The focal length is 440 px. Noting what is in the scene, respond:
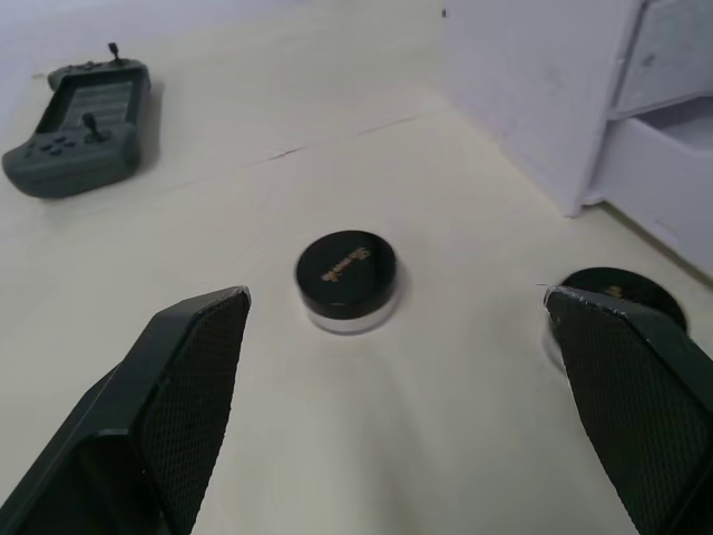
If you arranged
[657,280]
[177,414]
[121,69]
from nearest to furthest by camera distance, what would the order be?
1. [177,414]
2. [657,280]
3. [121,69]

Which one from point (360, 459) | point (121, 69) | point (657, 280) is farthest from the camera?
point (121, 69)

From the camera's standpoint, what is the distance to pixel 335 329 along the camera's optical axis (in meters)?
0.22

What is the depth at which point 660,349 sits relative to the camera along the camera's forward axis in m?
0.07

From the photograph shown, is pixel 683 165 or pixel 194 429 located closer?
pixel 194 429

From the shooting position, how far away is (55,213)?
0.34m

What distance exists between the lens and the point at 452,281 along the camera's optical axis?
0.780 ft

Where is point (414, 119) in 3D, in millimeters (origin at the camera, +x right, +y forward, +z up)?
(49, 368, 123)

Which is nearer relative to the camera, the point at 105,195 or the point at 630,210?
the point at 630,210

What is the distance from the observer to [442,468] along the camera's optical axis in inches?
6.61

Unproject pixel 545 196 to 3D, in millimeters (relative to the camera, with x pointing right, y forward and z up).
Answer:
(121, 278, 44)

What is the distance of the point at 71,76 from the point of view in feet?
1.44

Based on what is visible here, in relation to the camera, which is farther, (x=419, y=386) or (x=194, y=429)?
(x=419, y=386)

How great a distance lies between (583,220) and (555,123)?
59 mm

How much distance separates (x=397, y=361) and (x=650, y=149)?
16.2 centimetres

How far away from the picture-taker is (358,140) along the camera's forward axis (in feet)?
1.16

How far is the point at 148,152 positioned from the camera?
392 mm

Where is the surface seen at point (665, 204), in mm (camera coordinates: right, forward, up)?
(154, 215, 30)

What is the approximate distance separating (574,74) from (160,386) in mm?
243

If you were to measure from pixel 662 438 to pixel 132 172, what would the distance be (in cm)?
38.1

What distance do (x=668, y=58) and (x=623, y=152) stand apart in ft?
0.15

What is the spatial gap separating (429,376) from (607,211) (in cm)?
15.7

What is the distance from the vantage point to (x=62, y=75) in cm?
44.1
